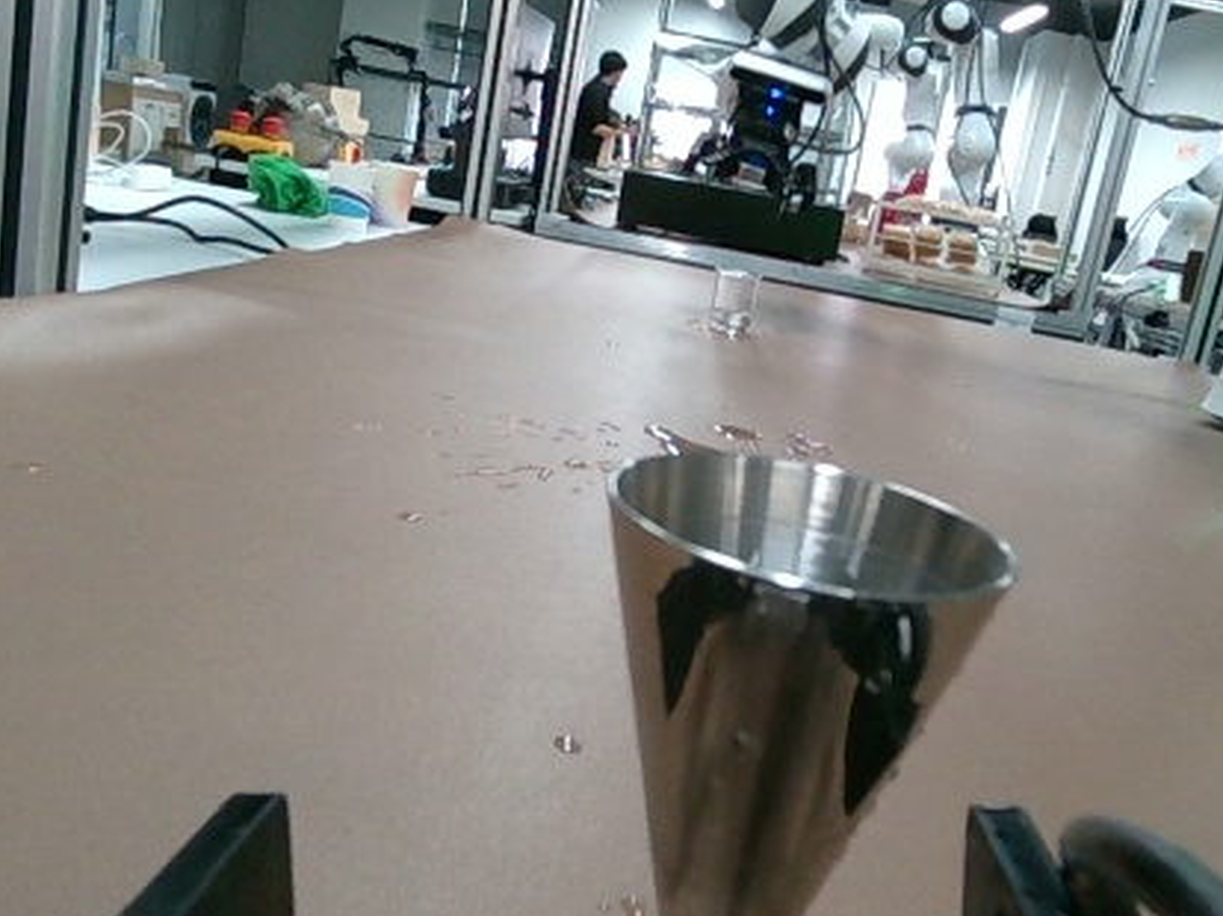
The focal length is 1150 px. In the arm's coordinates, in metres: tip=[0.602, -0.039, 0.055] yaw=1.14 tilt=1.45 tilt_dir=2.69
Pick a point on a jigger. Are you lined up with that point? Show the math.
Jigger: pixel (804, 604)
Spot straight below the gripper: (628, 859)
Offset right in the image ≈ 0.011 m
Offset up in the image ≈ -0.042 m, after correcting for the viewing angle (in raw pixels, the point is above the landing spot)
Image right, in the arm's axes = (cos(yaw), sin(yaw)) = (cos(1.14), sin(1.14)) = (0.418, 0.909)
Image up, in the arm's axes = (-sin(yaw), cos(yaw)) = (-0.909, 0.418)
Move = offset right * image right + offset up * image up = 0.011 * (0.418, 0.909) + (-0.042) * (-0.909, 0.418) = (0.043, -0.008) m
New position = tip + move = (0.602, -0.039) + (0.043, -0.008) = (0.645, -0.047) m
Length of the move = sqrt(0.043^2 + (-0.008)^2) = 0.044 m
Lined up (within 0.02 m)? 0.044 >= 0.02, so no
